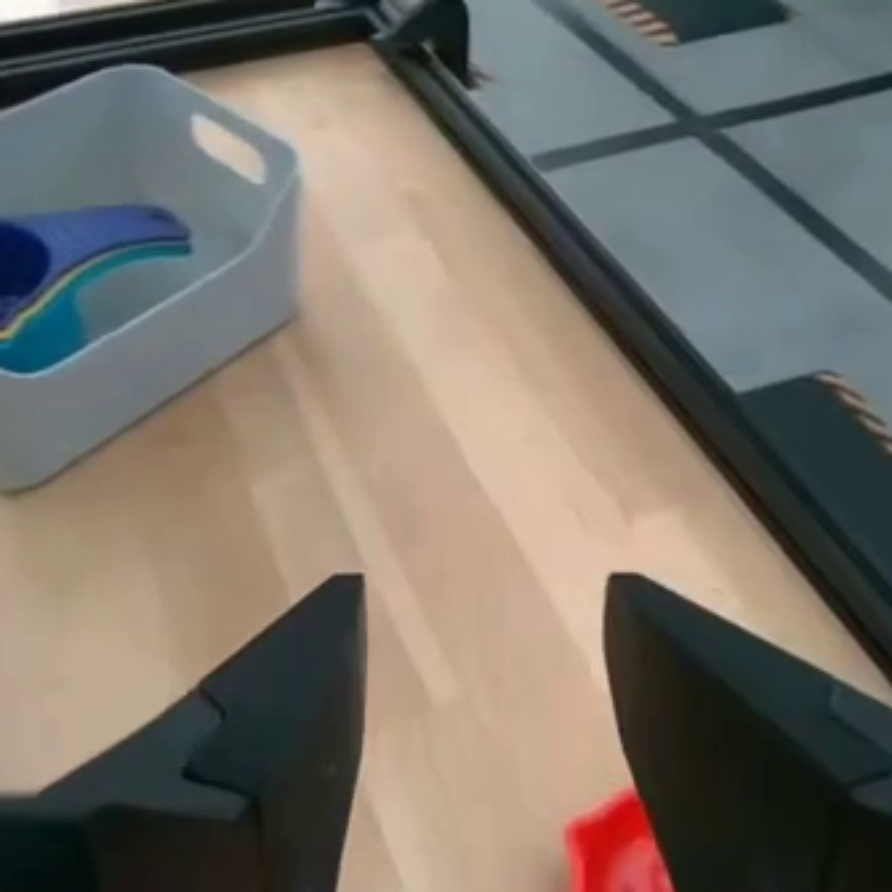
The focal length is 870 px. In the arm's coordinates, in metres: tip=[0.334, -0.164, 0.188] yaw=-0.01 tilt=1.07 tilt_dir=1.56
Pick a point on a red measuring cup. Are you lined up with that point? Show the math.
Red measuring cup: pixel (635, 872)
Spot straight below the gripper: below the picture
Offset right in the picture ≈ 0.057 m
Offset up in the picture ≈ 0.021 m
Picture right, in the arm's axes = (cos(yaw), sin(yaw)) = (cos(-0.01), sin(-0.01)) = (1.000, -0.010)
Picture up, in the arm's axes = (-sin(yaw), cos(yaw)) = (0.010, 1.000)
Move = offset right × picture right + offset up × picture up = 0.057 × (1.000, -0.010) + 0.021 × (0.010, 1.000) = (0.057, 0.020) m
Goal = tip + move = (0.334, -0.164) + (0.057, 0.020) = (0.391, -0.144) m
Length of the move = √(0.057² + 0.020²) = 0.060 m
Lined up (within 0.02 m)? 0.060 ≥ 0.02, so no
